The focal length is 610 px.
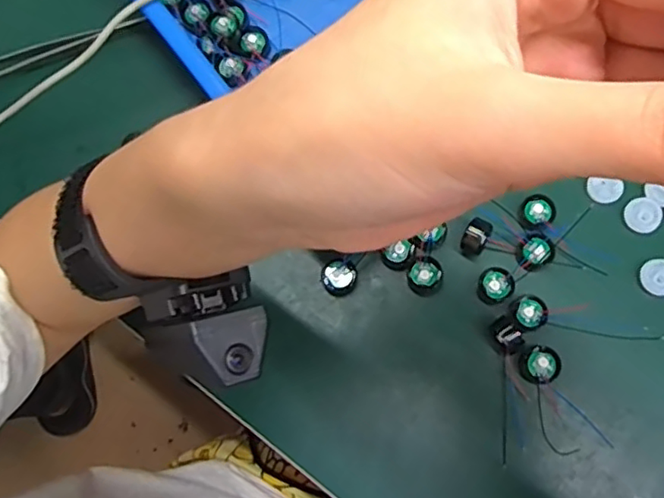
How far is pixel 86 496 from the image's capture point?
1.547 ft

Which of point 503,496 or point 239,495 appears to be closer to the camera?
point 503,496

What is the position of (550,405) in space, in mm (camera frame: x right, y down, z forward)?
(123, 88, 336)

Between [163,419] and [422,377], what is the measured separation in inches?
33.25

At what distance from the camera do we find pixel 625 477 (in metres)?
0.329

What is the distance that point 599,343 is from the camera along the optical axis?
0.338 m

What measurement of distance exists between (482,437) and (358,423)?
0.071 meters

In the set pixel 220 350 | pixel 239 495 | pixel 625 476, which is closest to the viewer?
pixel 220 350

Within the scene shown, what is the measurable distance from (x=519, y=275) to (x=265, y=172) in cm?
25.2

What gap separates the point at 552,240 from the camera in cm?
35.7

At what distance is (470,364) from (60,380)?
0.850m

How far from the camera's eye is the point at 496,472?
0.336 meters

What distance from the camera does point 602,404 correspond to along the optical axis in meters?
0.337

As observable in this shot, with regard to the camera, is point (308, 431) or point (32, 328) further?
point (308, 431)

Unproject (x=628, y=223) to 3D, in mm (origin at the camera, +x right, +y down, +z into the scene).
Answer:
(181, -16, 361)

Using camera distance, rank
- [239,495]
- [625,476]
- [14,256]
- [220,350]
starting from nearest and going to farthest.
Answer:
[220,350] < [14,256] < [625,476] < [239,495]

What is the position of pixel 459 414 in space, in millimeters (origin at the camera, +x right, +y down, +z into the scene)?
(74, 96, 346)

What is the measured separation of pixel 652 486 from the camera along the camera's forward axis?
327 millimetres

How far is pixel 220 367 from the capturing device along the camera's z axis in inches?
9.11

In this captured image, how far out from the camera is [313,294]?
1.202 ft

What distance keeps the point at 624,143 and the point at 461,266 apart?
268mm

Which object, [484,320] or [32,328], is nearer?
[32,328]

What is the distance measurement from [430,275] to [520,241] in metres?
0.060
